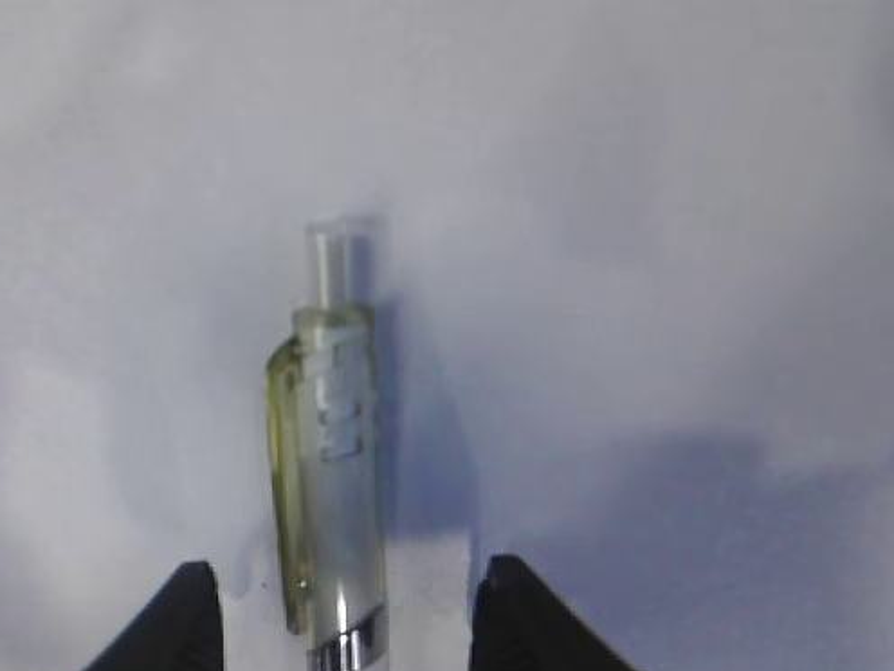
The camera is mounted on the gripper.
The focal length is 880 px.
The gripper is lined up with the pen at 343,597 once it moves 0.0 inches to the right and 0.1 inches down.
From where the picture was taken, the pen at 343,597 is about 4.8 inches away.
